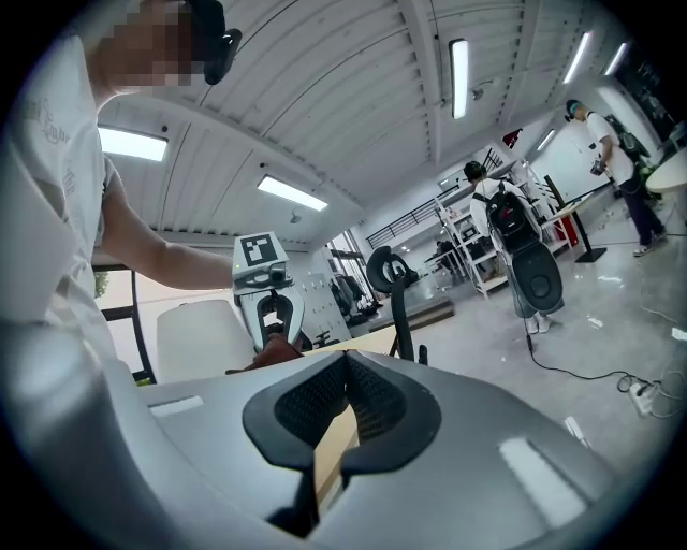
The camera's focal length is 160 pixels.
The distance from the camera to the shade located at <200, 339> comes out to seventeen centimetres.
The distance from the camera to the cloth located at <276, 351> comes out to eighteen centimetres.
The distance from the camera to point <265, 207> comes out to two hundred forty-seven centimetres.
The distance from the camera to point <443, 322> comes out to two hundred forty-eight centimetres.
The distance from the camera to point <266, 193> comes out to two hundred nineteen centimetres.
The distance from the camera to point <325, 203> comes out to two hundred forty-six centimetres.
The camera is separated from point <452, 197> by two hundred forty-five centimetres.
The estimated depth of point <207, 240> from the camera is two hundred twenty-two centimetres.
